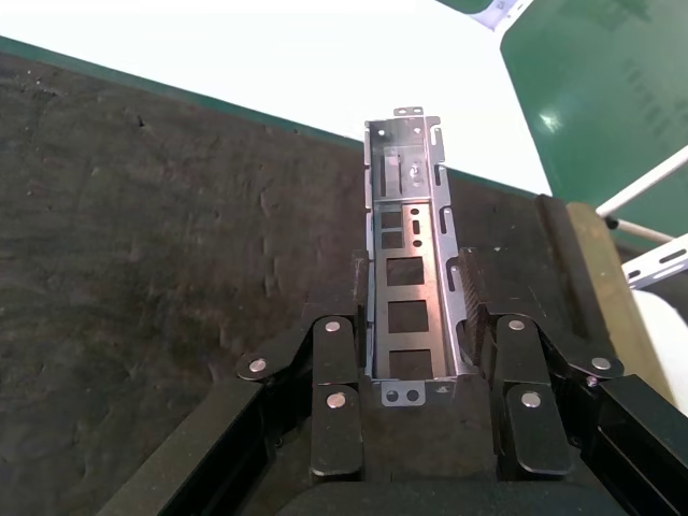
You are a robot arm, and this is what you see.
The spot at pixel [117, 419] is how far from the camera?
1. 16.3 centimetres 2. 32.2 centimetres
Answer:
1
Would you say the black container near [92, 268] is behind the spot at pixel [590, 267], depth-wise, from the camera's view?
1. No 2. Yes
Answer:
1
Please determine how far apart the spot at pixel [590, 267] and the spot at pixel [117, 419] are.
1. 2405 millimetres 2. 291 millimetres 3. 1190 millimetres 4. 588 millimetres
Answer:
2
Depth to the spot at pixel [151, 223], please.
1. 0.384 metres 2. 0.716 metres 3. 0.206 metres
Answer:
3
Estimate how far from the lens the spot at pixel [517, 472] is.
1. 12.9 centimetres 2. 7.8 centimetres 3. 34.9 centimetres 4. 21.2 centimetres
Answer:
2
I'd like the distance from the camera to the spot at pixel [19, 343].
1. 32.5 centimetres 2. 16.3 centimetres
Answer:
2
